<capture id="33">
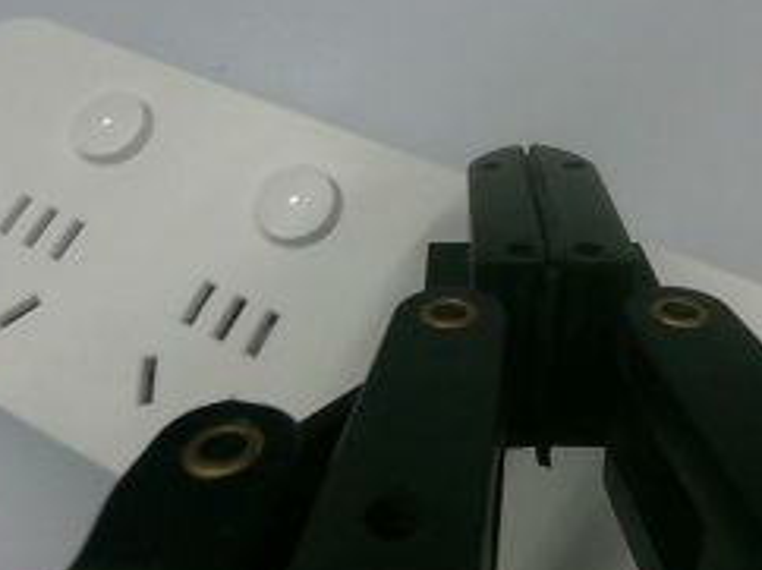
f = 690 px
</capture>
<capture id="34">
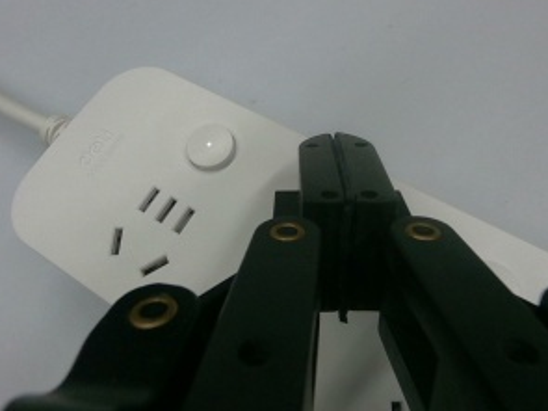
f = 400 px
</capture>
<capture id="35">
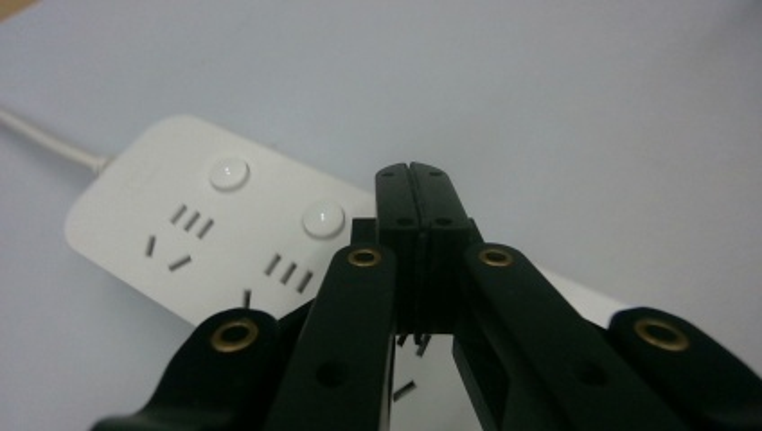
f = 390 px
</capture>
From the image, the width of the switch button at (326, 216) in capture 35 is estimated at 15 mm.
